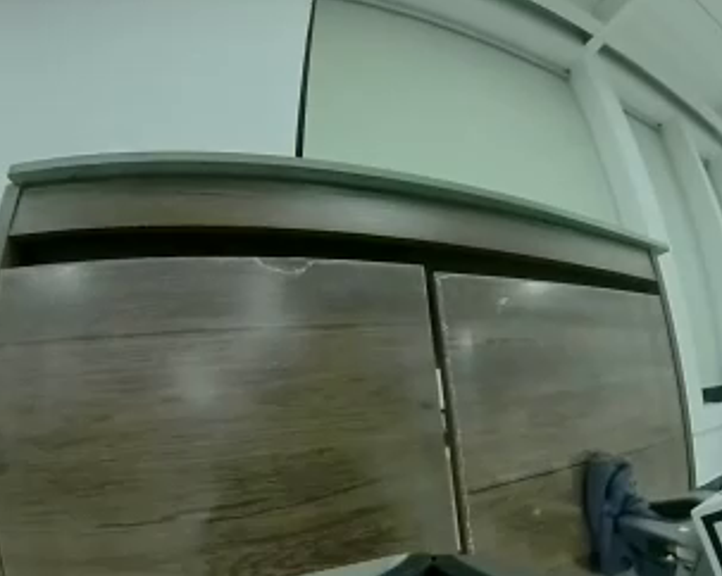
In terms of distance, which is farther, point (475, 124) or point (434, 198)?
point (475, 124)

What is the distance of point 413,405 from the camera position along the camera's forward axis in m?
0.27

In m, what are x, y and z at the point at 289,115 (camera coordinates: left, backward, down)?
(0.211, -1.053, -0.504)

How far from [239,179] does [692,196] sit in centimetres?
285.6

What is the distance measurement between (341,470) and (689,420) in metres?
0.48

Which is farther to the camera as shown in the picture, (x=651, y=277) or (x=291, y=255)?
(x=651, y=277)

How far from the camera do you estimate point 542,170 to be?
1.49 meters

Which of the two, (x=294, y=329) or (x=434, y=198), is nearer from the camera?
(x=294, y=329)

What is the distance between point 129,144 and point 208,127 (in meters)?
0.21

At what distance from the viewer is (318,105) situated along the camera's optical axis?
1.28 m

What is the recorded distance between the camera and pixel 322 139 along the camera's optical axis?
1220mm

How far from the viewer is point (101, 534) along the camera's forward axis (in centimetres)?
18.6

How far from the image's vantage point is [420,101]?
1425 millimetres

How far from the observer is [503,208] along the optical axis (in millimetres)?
369

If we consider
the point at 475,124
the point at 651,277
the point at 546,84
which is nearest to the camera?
the point at 651,277

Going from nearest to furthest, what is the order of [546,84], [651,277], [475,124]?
[651,277], [475,124], [546,84]

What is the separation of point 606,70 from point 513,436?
262.2 centimetres

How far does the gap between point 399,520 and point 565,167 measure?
1788mm

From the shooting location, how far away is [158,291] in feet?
0.86

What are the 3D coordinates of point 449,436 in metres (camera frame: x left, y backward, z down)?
(-0.071, -0.269, 0.121)

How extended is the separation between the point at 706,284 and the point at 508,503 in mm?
2498

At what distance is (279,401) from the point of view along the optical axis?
0.25m

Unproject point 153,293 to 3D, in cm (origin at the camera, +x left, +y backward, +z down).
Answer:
(15.4, -25.9, -0.1)
